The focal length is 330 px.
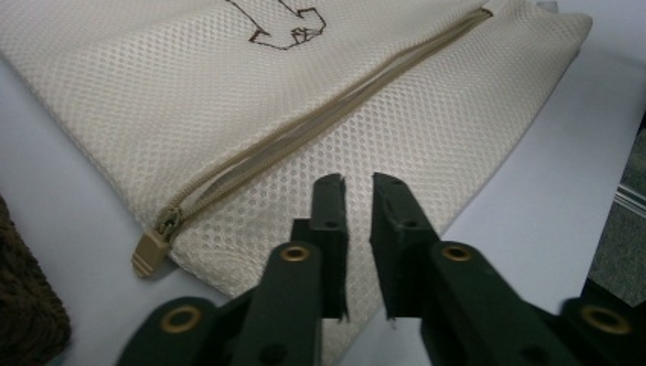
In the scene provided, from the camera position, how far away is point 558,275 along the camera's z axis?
13.0 cm

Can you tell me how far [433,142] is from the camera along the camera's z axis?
16.1 cm

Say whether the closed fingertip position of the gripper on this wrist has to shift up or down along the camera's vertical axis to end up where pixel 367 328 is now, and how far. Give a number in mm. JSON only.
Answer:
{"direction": "down", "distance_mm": 41}

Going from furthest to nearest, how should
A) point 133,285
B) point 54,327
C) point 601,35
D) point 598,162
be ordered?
point 601,35 > point 598,162 > point 133,285 > point 54,327

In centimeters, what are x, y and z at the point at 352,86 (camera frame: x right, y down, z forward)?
(1.5, -4.9, 16.6)

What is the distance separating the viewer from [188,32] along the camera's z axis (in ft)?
0.633

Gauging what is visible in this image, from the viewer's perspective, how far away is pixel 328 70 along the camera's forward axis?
17.7 centimetres

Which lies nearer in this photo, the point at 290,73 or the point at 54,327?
the point at 54,327

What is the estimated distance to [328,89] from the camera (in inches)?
6.35

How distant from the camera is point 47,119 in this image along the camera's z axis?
5.95 inches

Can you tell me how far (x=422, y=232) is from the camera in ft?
0.230

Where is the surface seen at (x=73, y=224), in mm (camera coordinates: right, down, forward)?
(-94, 16, 123)

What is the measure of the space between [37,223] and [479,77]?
22.7 cm

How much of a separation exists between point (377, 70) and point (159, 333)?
160 mm

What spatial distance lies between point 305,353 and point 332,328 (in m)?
0.063

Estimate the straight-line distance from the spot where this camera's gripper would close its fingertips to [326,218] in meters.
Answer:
0.037

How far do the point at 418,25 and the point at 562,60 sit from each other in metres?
0.101

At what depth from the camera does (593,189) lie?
0.158 m

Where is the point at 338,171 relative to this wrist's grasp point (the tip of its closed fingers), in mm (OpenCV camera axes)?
(-3, -12, 20)

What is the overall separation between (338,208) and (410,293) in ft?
0.083

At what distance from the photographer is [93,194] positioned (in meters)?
0.132

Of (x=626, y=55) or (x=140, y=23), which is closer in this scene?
(x=140, y=23)

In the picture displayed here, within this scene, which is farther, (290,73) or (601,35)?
(601,35)

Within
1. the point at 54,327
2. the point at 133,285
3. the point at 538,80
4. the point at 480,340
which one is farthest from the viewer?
the point at 538,80

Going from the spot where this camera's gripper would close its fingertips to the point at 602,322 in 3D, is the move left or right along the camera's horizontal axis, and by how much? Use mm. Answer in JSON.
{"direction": "right", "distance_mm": 37}

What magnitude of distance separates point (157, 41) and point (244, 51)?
0.048 m

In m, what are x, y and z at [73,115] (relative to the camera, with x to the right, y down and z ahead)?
(-0.113, -0.031, 0.148)
